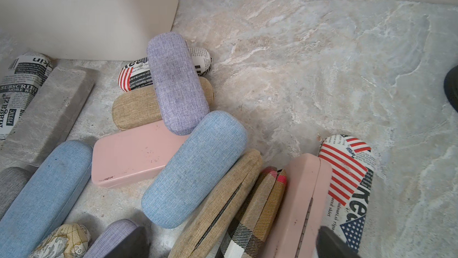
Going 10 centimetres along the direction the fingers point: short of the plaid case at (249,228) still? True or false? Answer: false
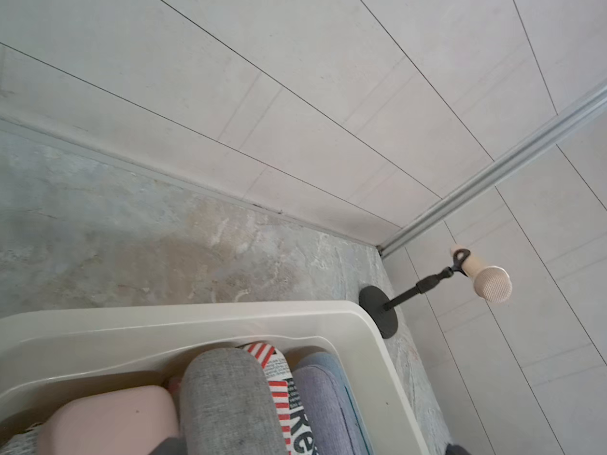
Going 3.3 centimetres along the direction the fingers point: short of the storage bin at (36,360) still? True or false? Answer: true
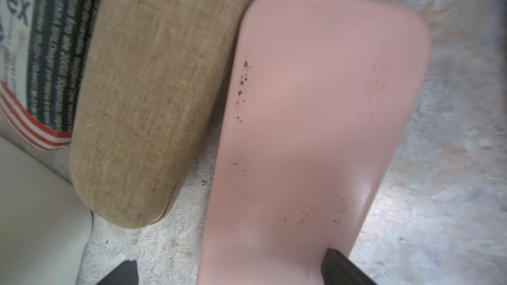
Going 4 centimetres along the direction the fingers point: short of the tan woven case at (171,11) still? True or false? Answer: false
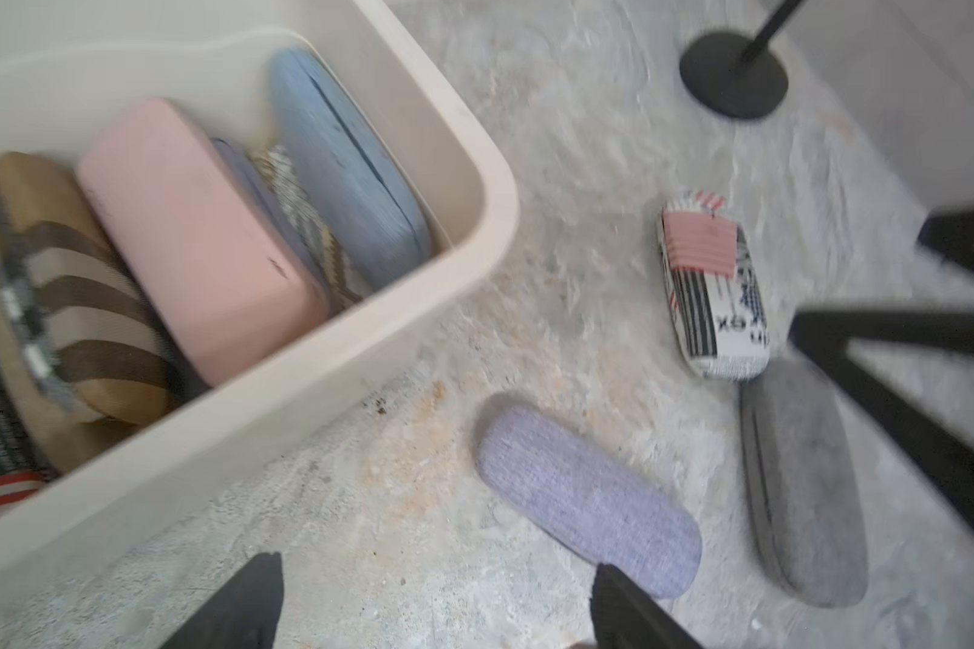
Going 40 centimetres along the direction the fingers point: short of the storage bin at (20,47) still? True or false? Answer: false
